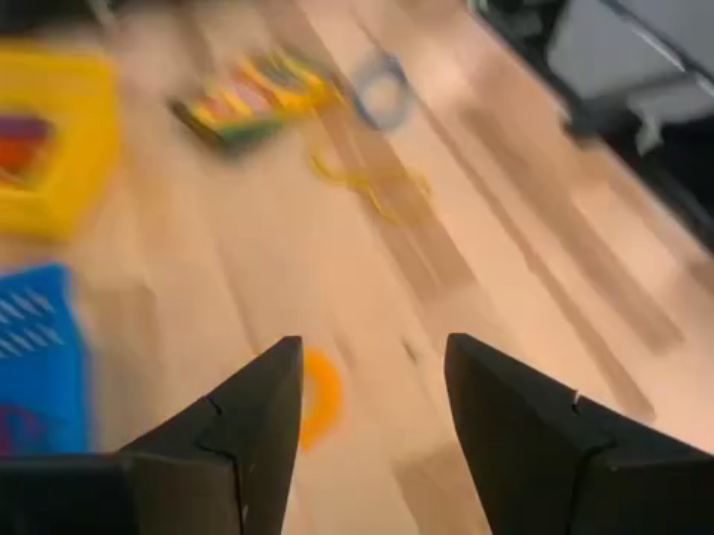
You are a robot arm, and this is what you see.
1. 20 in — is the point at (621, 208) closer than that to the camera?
yes
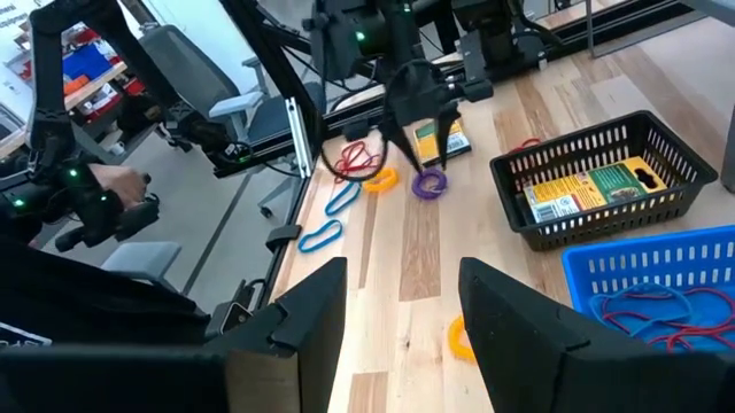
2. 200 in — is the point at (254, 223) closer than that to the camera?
yes
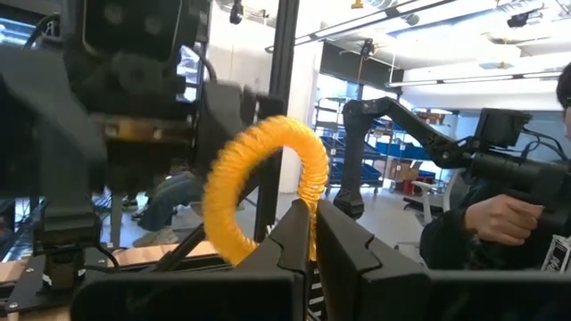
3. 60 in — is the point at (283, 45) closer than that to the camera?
yes
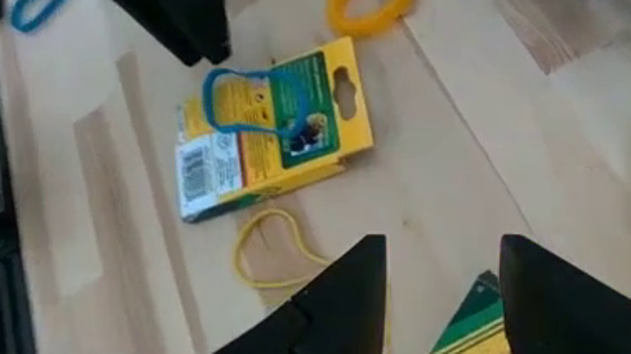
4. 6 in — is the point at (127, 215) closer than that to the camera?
no
